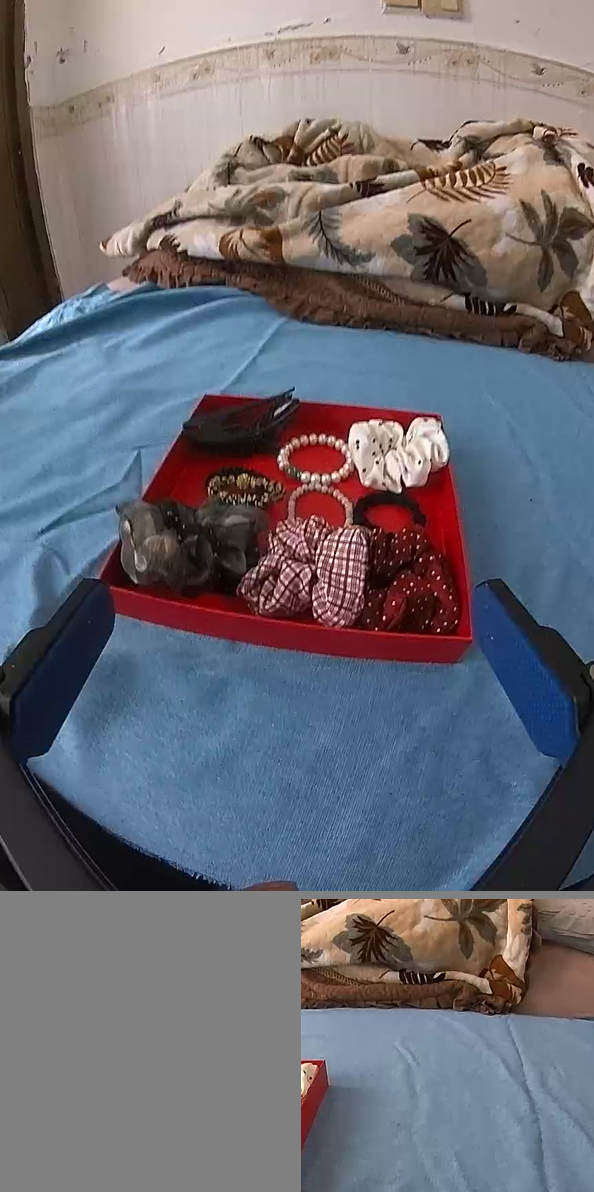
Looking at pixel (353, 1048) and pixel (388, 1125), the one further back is pixel (353, 1048).
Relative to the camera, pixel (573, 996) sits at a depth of 64.7 centimetres.
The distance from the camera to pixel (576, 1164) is 28.5 centimetres.
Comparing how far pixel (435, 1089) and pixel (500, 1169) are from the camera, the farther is pixel (435, 1089).
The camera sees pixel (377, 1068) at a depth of 41.1 centimetres.
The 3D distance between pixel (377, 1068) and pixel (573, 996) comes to 45.7 centimetres.
